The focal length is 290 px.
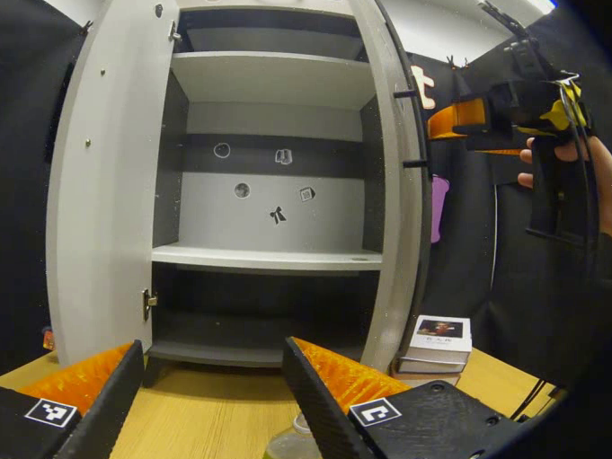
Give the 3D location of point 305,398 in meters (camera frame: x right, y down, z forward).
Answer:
(0.007, 0.088, 0.113)

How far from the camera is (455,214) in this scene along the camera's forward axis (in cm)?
114.6

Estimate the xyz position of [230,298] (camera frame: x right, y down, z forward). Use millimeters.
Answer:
(-180, 198, 680)

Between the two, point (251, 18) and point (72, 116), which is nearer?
point (72, 116)

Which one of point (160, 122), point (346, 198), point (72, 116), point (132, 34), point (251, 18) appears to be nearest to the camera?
point (72, 116)

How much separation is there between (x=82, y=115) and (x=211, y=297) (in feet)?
1.911

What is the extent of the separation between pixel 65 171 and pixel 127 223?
15.4 cm

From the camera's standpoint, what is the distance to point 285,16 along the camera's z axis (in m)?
0.492

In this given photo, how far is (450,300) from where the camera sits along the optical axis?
3.873 ft

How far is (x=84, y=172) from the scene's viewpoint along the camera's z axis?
199 mm

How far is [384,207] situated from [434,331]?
41.4 centimetres

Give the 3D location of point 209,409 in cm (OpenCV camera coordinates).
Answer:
(-14.5, 38.8, 42.1)

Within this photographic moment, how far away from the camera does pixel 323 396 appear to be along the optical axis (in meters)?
0.097

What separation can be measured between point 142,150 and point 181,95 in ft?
1.102

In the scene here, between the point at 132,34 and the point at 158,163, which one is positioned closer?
the point at 132,34

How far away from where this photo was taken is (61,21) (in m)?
0.514

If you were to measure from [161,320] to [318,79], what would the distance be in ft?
2.226

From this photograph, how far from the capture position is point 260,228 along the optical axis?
0.709 meters

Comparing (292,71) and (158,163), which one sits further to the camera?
(292,71)

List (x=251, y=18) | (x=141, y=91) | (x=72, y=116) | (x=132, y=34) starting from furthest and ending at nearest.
(x=251, y=18) → (x=141, y=91) → (x=132, y=34) → (x=72, y=116)

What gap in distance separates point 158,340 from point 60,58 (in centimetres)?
119.8

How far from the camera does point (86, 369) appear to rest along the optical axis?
0.086m

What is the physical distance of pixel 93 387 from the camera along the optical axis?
2.98 inches
